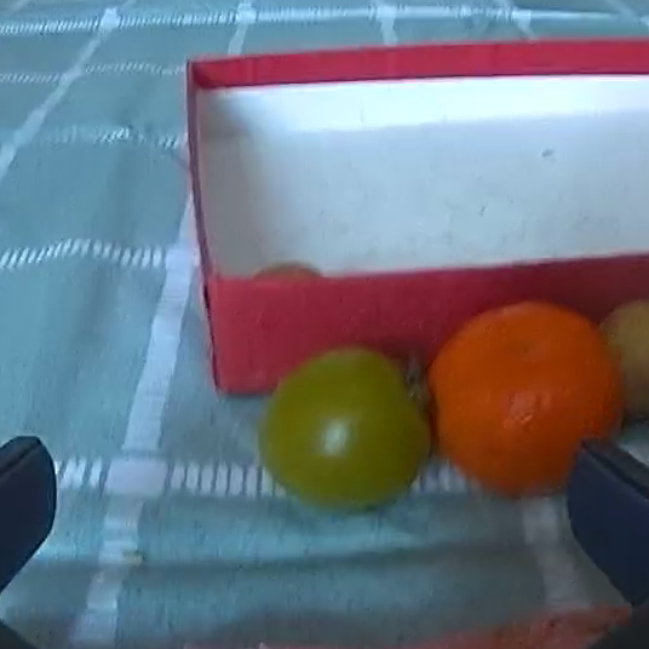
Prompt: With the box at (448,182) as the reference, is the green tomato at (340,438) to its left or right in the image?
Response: Left

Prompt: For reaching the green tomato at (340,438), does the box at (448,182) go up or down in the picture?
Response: Down

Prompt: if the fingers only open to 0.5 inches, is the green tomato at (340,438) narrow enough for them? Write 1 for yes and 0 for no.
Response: 0

